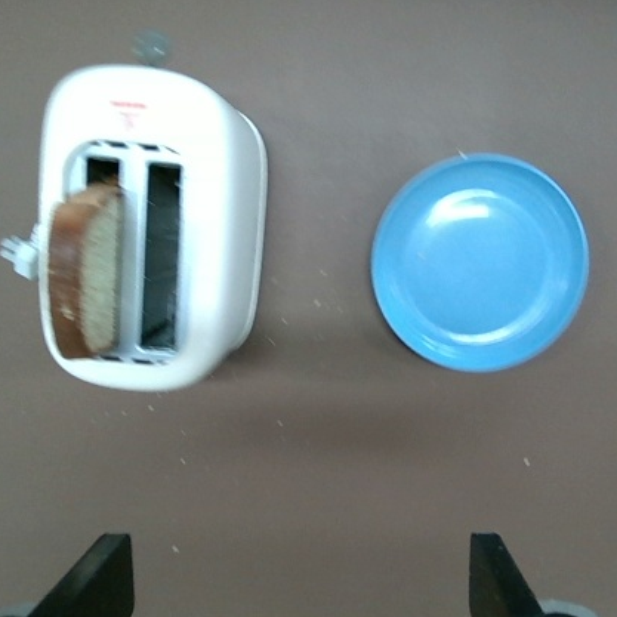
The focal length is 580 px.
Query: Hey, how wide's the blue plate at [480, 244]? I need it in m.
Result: ~0.198 m.
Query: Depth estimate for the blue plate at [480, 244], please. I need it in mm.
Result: ~539 mm.
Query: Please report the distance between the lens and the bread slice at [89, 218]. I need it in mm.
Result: ~332 mm.
